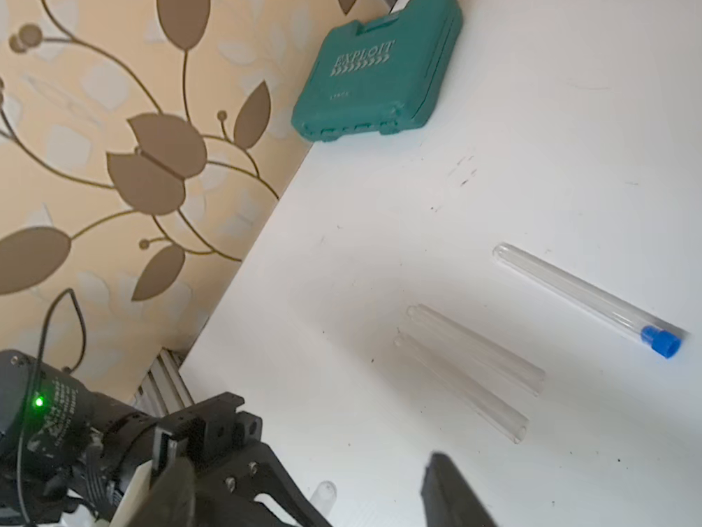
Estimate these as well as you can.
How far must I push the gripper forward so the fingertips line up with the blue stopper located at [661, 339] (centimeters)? 20.2 cm from the fingertips.
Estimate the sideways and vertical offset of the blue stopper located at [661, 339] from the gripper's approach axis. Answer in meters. Aligning the claw with the blue stopper located at [661, 339] in the gripper's frame takes 0.256 m right and 0.132 m down.
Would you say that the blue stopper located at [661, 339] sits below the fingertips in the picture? No.
